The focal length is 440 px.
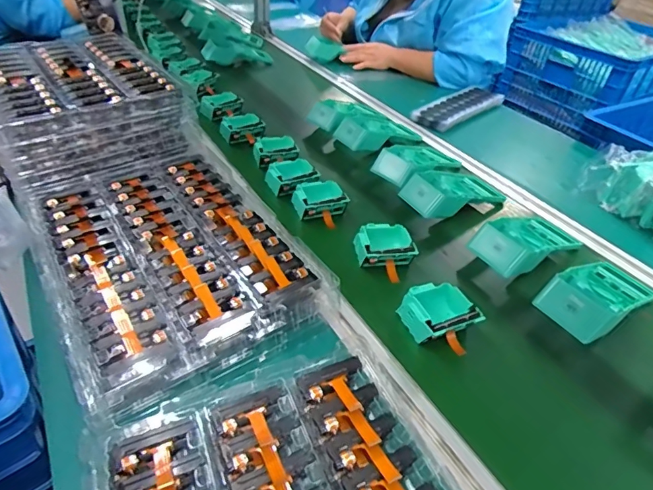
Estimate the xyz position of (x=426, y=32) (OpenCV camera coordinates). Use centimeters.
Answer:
(27.5, -58.4, 121.4)

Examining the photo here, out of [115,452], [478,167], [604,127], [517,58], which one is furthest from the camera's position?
[517,58]

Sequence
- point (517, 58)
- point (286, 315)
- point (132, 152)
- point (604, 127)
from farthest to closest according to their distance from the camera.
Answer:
point (517, 58)
point (604, 127)
point (132, 152)
point (286, 315)

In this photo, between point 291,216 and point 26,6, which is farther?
point 26,6

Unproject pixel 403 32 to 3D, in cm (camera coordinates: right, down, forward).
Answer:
(21.7, -59.7, 124.5)

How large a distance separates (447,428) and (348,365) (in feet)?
0.399

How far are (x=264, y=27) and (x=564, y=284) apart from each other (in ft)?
4.267

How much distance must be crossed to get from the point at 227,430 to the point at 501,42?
1184 mm

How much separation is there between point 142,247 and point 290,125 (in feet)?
3.431

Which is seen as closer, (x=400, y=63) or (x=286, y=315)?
(x=286, y=315)

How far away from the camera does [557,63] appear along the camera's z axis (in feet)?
5.594

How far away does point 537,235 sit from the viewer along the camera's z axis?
68.6 centimetres

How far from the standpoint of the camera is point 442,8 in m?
1.183

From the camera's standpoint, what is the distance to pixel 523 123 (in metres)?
1.094

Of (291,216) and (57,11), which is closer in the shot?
(291,216)

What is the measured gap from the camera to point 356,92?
1184 mm

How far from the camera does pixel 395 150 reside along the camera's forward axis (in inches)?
32.56

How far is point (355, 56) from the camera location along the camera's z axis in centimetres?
127.1

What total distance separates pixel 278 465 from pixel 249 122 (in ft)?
2.186

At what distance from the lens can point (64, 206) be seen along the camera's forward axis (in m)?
0.589

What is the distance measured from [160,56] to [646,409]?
4.008 ft

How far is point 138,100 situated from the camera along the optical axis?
0.662m

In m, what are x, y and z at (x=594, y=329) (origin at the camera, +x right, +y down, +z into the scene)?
(0.317, 0.100, 0.523)
